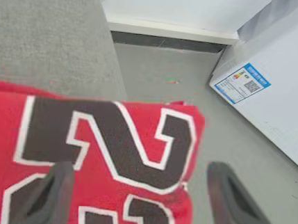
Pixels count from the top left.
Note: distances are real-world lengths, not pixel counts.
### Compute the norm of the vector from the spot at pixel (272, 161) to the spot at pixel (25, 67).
64.0cm

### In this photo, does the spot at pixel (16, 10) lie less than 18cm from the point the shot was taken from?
no

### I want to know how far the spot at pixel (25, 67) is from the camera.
21.6cm

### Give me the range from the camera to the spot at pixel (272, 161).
73.8cm

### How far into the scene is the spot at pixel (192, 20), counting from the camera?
65.9cm

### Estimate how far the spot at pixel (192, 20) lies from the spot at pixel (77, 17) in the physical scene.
42.8cm

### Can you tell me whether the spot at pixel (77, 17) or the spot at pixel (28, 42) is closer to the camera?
the spot at pixel (28, 42)

